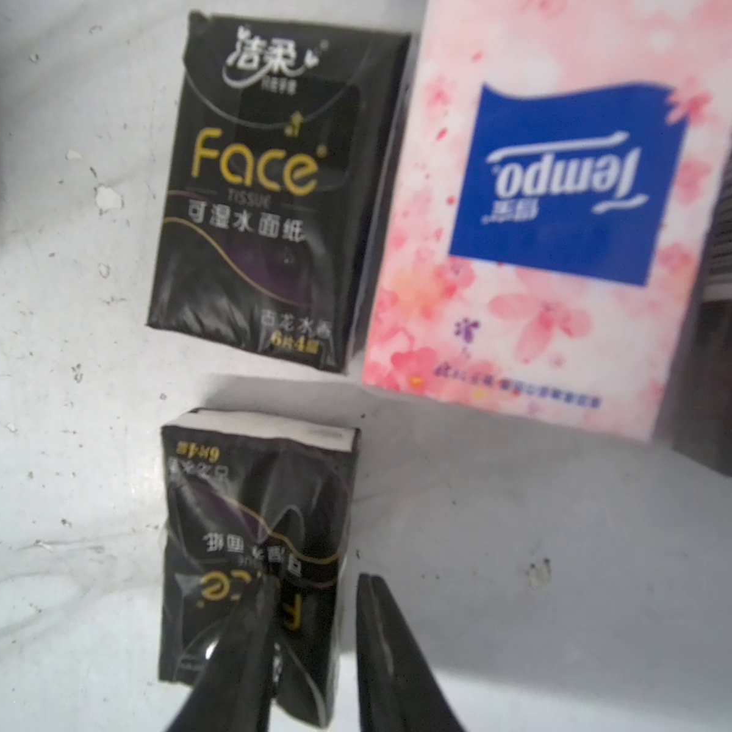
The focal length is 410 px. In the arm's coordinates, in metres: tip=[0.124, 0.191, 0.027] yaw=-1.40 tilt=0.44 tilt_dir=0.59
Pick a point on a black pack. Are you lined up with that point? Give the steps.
Black pack: pixel (254, 507)
Where the gripper would land: (321, 600)
Gap right in the image ≈ -0.015 m
Gap up in the image ≈ 0.022 m
Image right, in the arm's axes = (cos(yaw), sin(yaw)) = (cos(-1.40), sin(-1.40)) = (0.170, -0.985)
Image up, in the arm's axes = (-sin(yaw), cos(yaw)) = (0.985, 0.170)
Move = gap right × image right + gap up × image up = -0.015 × (0.170, -0.985) + 0.022 × (0.985, 0.170) = (0.019, 0.019) m
New position = tip + move = (0.124, 0.191) + (0.019, 0.019) = (0.143, 0.210) m
Length of the move = √(0.019² + 0.019²) = 0.027 m
Lined up (within 0.02 m)? 0.027 ≥ 0.02, so no
